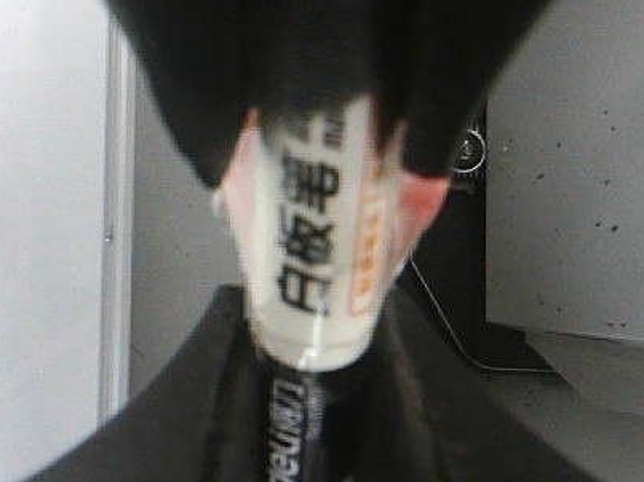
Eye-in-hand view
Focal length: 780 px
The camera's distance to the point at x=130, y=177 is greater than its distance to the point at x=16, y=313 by 5.6 cm.
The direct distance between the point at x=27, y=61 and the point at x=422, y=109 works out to 30.3 cm.
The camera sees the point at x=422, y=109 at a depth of 7.0 cm.
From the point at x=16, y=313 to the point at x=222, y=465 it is 28.8 cm.
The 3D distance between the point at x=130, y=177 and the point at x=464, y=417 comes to 33.6 cm.
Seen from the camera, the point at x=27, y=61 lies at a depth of 33.3 cm.
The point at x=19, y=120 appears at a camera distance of 33.2 cm.
